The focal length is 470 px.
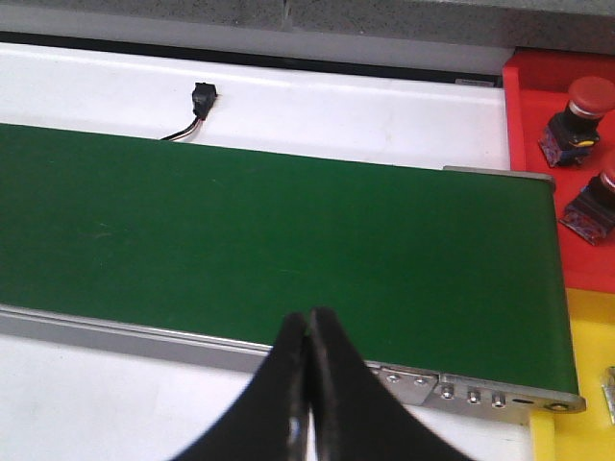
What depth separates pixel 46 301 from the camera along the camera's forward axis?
0.303 m

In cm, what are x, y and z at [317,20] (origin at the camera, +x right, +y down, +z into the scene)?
(1.2, -18.8, 45.0)

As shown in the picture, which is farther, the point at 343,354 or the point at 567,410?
the point at 567,410

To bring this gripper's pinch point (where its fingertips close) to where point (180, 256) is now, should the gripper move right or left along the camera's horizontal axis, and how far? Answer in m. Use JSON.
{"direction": "left", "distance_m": 0.086}

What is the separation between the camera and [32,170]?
0.362 metres

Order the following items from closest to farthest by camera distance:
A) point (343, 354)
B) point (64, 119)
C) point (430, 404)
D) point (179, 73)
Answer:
1. point (343, 354)
2. point (430, 404)
3. point (64, 119)
4. point (179, 73)

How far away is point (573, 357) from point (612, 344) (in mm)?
95

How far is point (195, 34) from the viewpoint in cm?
50.6

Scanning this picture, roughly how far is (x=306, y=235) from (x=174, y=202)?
0.099m

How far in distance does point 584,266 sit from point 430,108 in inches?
7.96

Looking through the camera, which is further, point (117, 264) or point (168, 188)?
point (168, 188)

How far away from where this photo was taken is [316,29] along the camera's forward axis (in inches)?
18.10

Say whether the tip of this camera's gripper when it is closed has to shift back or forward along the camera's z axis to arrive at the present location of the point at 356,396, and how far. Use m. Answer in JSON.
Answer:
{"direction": "back", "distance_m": 0.041}

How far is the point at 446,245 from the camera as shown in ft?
1.027

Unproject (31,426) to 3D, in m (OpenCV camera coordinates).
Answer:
(-0.186, 0.141, 0.325)

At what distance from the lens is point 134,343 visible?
318 mm

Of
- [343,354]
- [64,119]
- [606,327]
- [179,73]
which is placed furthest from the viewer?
[179,73]

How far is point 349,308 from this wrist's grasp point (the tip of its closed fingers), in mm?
179

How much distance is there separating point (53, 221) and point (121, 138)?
83 mm

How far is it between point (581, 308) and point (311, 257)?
7.87 inches

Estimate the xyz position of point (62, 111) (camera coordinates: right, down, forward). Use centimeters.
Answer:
(-24.9, -11.1, 49.2)

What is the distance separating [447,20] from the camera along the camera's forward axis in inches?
16.78

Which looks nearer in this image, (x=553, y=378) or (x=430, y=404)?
(x=553, y=378)

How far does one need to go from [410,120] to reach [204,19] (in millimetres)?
229

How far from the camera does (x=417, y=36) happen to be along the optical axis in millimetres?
447

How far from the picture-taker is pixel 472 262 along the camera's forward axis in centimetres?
30.6

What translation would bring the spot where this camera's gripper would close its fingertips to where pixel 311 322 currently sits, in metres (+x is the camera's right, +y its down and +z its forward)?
(-0.001, -0.009, -0.011)
